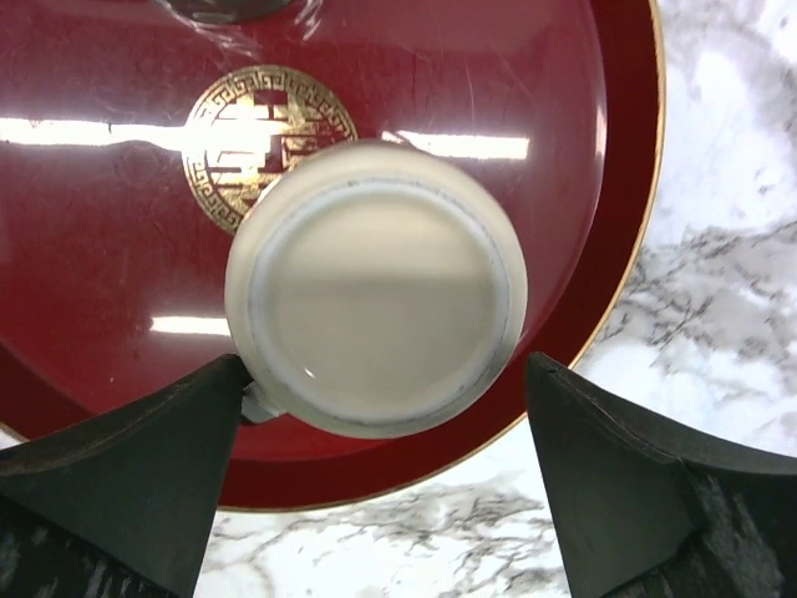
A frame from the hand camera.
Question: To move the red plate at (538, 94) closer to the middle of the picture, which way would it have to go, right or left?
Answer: left

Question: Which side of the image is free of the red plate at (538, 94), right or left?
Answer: left

